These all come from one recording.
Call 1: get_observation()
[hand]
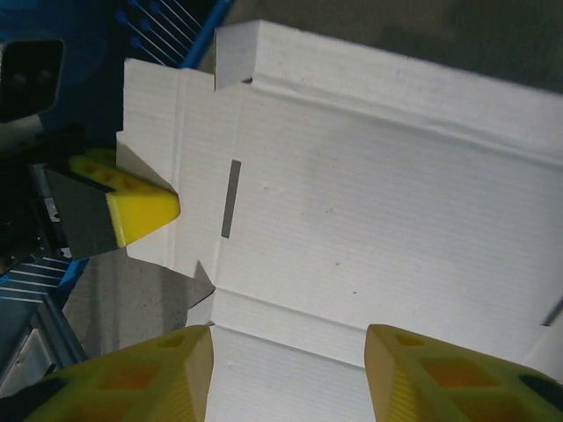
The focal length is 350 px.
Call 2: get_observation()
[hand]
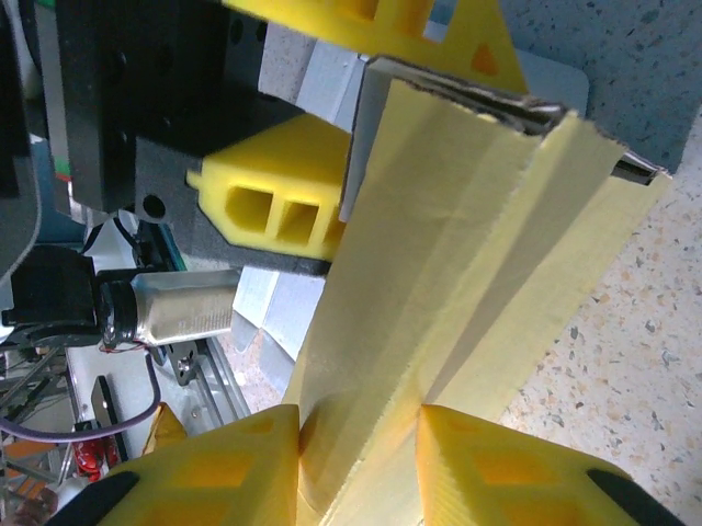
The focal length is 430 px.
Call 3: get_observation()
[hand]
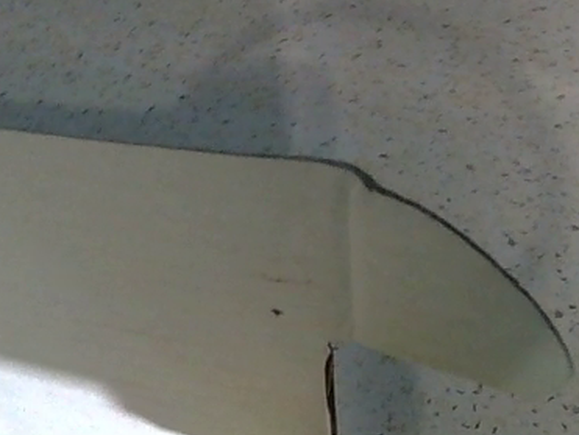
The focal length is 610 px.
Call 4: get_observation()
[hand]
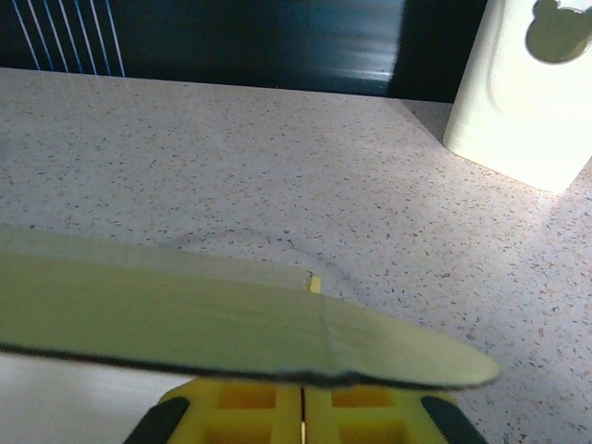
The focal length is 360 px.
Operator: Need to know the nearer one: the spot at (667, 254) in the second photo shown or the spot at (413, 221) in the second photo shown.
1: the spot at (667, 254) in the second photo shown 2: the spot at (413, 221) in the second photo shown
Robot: 2
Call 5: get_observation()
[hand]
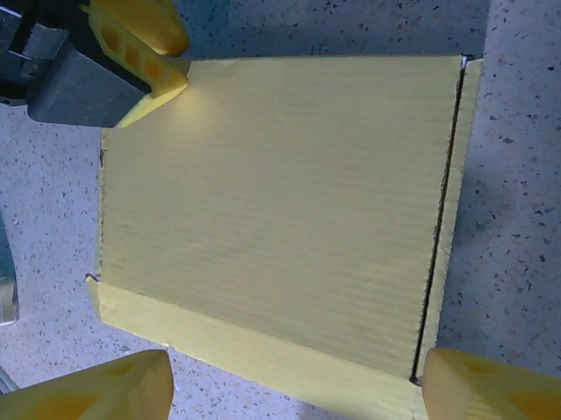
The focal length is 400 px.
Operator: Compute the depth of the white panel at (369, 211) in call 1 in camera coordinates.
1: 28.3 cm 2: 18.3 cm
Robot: 2
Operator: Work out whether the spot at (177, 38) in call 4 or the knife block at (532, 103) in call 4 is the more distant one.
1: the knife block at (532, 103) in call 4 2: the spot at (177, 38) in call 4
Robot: 2
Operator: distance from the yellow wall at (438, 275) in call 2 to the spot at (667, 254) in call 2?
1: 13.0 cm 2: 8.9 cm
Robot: 1
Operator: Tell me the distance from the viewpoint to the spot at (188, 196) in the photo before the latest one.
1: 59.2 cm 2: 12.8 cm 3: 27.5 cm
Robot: 3
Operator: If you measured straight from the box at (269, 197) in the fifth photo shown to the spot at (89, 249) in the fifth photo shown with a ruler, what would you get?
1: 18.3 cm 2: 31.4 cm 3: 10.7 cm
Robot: 1
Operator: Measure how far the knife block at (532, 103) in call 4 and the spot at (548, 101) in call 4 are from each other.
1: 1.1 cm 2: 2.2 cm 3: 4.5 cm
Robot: 1
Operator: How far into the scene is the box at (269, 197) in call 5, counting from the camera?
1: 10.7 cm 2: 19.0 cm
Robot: 2
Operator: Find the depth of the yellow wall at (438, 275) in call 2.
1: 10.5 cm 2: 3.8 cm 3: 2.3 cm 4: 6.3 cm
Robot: 4
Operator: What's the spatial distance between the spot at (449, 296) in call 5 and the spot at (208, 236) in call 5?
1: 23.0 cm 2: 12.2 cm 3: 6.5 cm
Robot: 2
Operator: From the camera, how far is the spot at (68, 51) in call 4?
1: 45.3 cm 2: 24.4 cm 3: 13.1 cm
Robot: 1
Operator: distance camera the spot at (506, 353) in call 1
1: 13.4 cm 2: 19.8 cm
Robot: 2
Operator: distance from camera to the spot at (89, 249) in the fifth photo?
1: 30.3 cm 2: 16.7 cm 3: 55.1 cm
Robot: 1
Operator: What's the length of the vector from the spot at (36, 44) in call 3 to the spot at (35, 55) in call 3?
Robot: 0.9 cm
